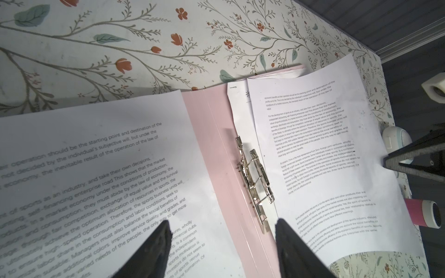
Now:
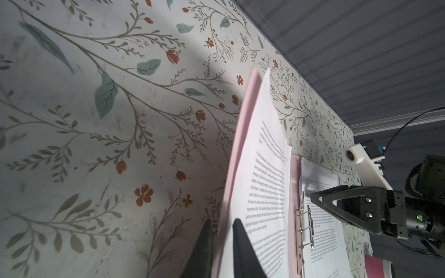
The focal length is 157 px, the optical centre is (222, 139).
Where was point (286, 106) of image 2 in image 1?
[263, 38]
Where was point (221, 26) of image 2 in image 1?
out of view
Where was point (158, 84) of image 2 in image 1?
[51, 35]
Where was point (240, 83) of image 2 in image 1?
[182, 17]
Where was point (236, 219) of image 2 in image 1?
moved
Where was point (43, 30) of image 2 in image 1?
out of view
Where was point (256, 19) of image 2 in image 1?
out of view
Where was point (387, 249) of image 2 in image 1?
[433, 189]
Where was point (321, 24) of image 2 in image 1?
out of view
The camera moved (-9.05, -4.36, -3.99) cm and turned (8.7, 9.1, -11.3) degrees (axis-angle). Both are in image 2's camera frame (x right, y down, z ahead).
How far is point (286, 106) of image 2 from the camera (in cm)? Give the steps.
In image 1: (263, 38)
Lens distortion: small, but non-square pixels can throw off triangulation
Depth: about 35.4 cm
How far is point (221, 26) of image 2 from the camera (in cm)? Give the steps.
In image 1: out of view, so can't triangulate
Depth: about 26.0 cm
